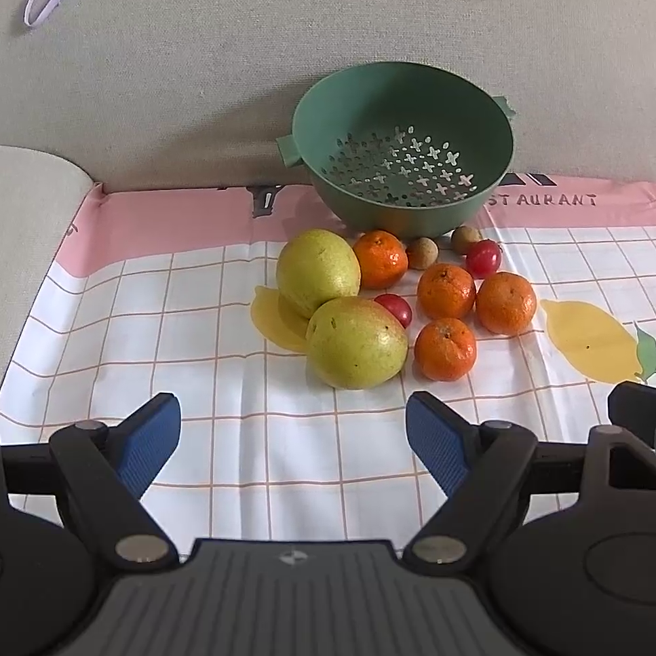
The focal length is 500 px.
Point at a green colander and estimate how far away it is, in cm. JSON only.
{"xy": [404, 148], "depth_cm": 51.8}
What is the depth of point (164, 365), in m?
0.371
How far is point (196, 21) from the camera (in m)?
0.468
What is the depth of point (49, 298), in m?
0.432
